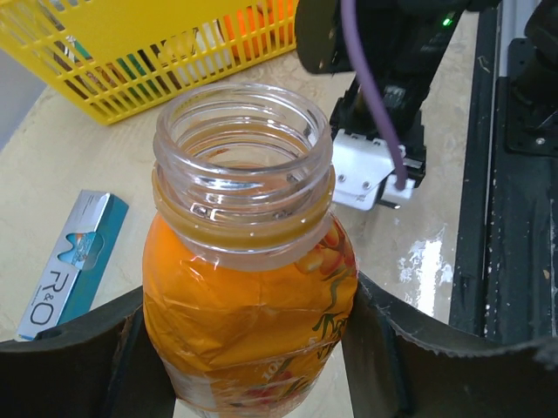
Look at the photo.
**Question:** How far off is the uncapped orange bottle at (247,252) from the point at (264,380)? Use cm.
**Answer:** about 4.8 cm

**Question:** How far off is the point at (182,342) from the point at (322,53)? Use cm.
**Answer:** about 20.0 cm

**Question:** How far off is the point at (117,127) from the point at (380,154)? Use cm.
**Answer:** about 44.4 cm

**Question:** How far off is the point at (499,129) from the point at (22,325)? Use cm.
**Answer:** about 63.1 cm

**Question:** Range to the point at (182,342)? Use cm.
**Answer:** about 8.0 cm

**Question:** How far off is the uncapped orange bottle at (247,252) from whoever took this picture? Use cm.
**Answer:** about 7.0 cm

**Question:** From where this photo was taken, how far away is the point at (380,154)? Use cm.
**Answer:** about 26.9 cm

